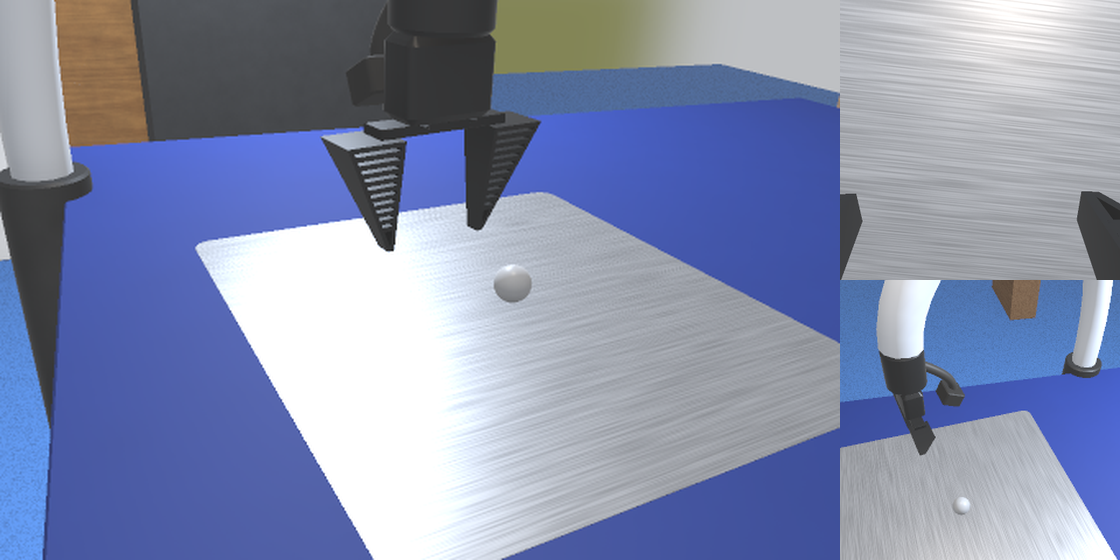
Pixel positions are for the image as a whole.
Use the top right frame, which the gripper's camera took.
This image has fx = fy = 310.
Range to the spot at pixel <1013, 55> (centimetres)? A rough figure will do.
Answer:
The spot at pixel <1013, 55> lies at roughly 16 cm from the camera.
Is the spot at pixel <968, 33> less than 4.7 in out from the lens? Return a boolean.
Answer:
False
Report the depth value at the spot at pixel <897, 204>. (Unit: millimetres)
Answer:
The camera is separated from the spot at pixel <897, 204> by 198 mm.
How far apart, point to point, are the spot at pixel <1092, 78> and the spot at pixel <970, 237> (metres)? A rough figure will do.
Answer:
The actual distance between the spot at pixel <1092, 78> and the spot at pixel <970, 237> is close to 0.13 m.
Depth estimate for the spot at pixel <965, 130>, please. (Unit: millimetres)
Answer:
Relative to the camera, the spot at pixel <965, 130> sits at a depth of 175 mm.
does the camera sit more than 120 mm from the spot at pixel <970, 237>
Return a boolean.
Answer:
True
